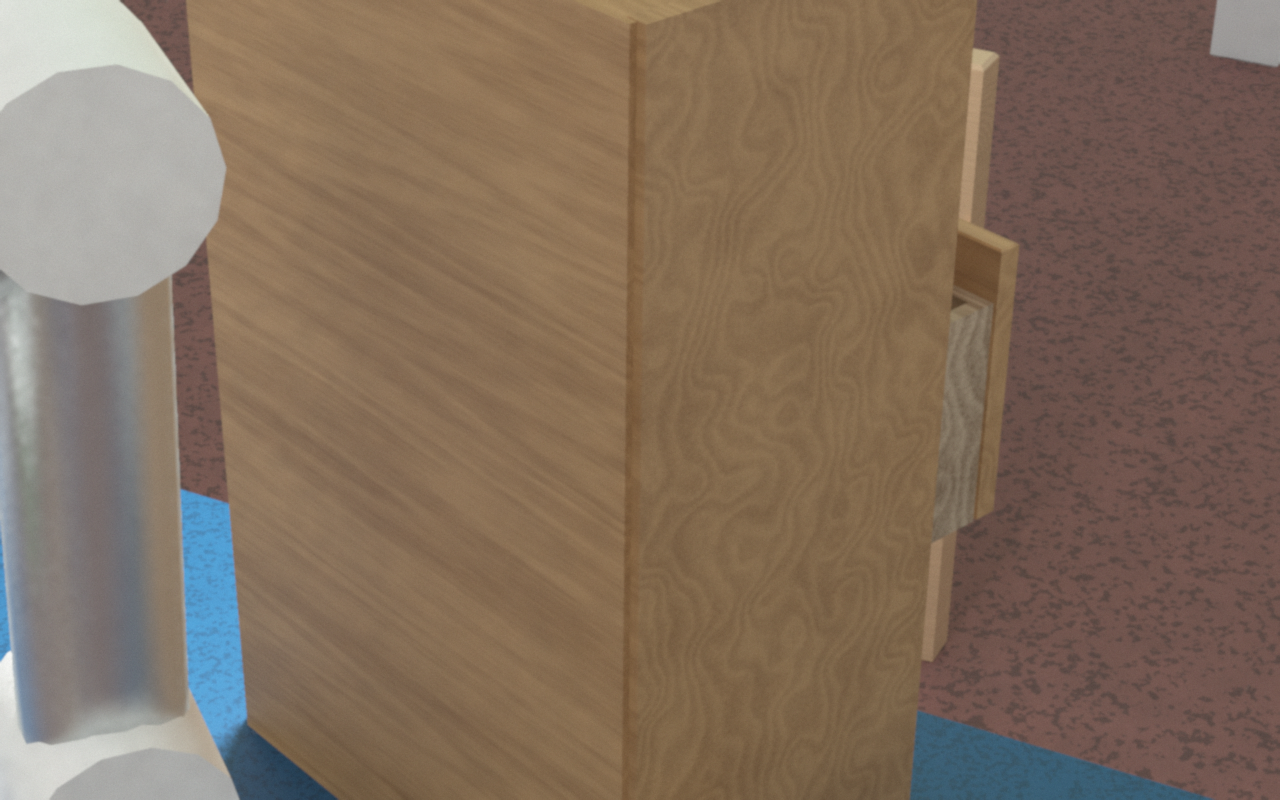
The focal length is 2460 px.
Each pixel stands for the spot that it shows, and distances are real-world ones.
Find the distance between point (x=362, y=693) and point (x=350, y=699). No need to be exact.
14 mm

How far does point (x=362, y=693) lie from the point of view of this shot? No need to be exact.
1191 mm

Camera distance of point (x=350, y=699)? No need to be exact.
1202 mm

For this image, is the camera closer to point (x=484, y=746) or not, when compared with point (x=448, y=99)?
no

